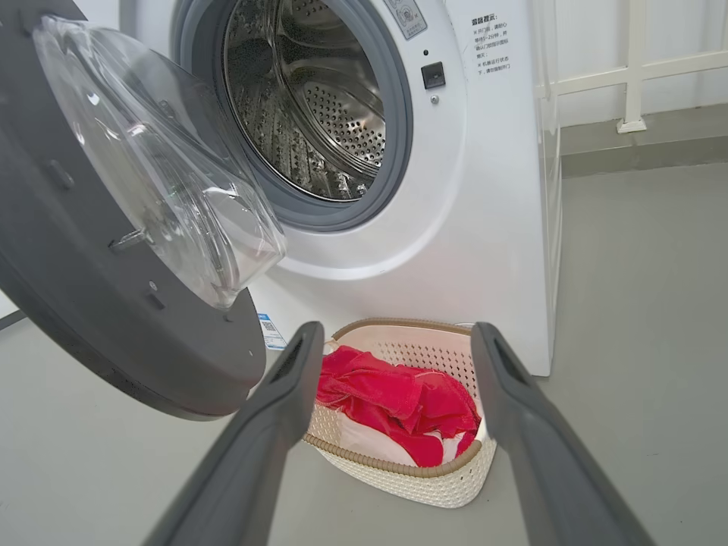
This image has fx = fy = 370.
1. Less than 20 cm between the lens and the basket at 425,488?
no
2. Less than 50 cm between the lens and the spot at pixel 566,318?
no
3. Less than 40 cm between the lens and the spot at pixel 724,153?
no
4. Less than 20 cm between the lens and the spot at pixel 418,130?
no
5. Less than 190 cm between the lens and the white railing at 633,76?
yes
